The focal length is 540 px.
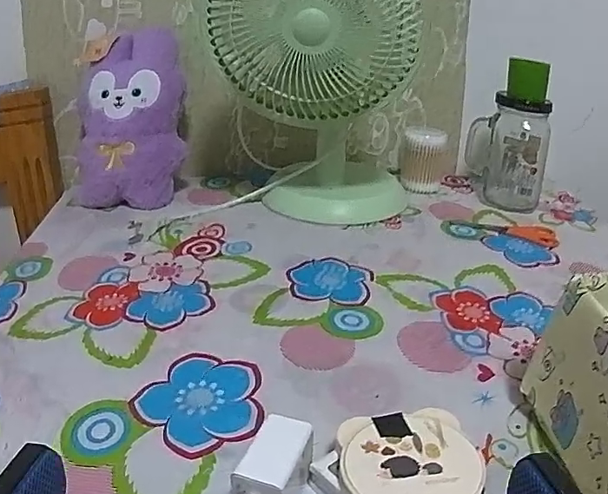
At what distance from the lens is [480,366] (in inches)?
14.12

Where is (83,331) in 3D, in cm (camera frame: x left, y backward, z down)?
(17.1, -38.6, 6.3)

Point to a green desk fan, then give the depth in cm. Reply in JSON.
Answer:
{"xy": [317, 63], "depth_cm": 46.6}

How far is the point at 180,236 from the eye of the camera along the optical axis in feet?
1.779

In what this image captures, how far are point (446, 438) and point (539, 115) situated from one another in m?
0.461

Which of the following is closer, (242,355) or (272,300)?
(242,355)

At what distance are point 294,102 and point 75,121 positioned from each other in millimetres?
341

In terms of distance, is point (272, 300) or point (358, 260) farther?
point (358, 260)

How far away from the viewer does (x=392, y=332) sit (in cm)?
39.4

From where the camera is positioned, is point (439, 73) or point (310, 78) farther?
point (439, 73)

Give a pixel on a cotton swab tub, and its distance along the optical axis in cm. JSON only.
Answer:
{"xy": [426, 159], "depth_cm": 66.1}

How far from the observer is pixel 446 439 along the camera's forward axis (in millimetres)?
259

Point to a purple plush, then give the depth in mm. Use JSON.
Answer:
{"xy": [130, 133], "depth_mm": 578}

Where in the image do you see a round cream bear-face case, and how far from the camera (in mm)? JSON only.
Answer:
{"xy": [408, 463], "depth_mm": 244}

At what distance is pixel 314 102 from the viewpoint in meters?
0.494

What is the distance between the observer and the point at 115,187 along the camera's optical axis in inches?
23.49

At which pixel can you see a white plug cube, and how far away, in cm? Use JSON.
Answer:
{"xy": [274, 458], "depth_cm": 23.9}

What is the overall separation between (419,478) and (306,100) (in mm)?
362

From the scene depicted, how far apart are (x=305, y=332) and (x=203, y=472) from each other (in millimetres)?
149

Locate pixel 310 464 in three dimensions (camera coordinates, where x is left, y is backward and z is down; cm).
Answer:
(-0.4, -26.1, 11.3)

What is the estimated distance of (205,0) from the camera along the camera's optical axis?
466 mm

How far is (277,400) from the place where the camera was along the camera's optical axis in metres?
0.325
